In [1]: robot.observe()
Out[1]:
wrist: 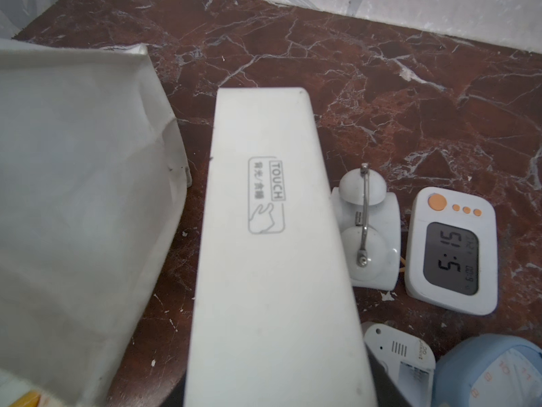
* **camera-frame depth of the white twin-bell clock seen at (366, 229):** 14.4 cm
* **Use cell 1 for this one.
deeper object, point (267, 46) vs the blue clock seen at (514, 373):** point (267, 46)
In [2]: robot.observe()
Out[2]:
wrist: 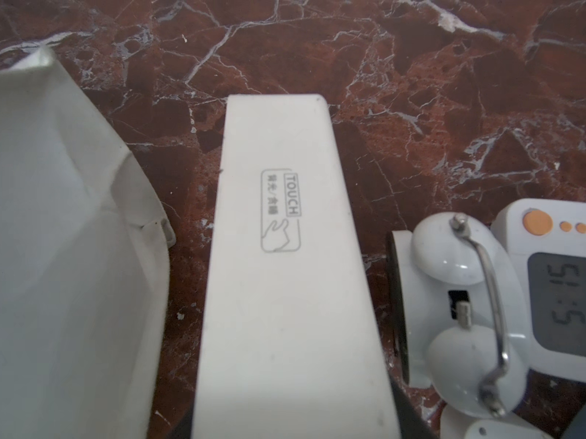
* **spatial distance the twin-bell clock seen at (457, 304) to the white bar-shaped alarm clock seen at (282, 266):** 8.0 cm
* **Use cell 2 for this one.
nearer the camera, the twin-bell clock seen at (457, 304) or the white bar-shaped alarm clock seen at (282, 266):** the white bar-shaped alarm clock
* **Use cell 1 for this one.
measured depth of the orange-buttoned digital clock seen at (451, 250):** 19.2 cm
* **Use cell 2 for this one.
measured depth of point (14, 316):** 9.2 cm
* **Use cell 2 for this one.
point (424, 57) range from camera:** 24.1 cm
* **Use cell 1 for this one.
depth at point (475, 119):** 28.4 cm
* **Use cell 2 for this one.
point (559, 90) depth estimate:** 22.0 cm
